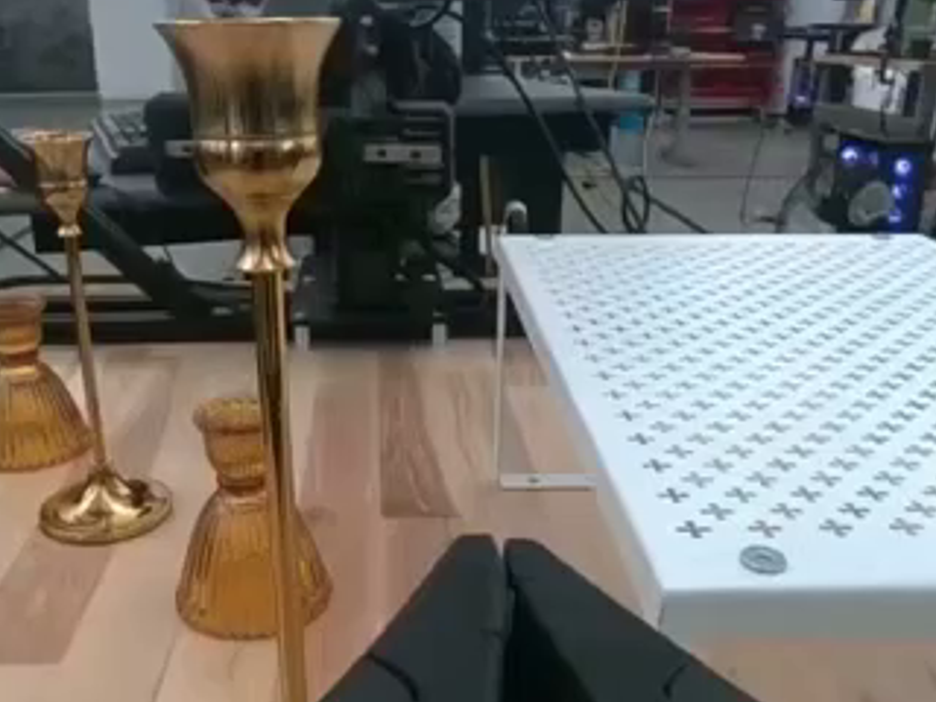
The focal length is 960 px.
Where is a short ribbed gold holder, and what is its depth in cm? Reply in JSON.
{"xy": [30, 422], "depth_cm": 54.5}
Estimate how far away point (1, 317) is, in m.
0.536
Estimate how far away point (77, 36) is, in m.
4.243
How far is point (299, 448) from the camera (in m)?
0.570
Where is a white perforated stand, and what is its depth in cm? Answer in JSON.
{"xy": [908, 454], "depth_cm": 24.6}
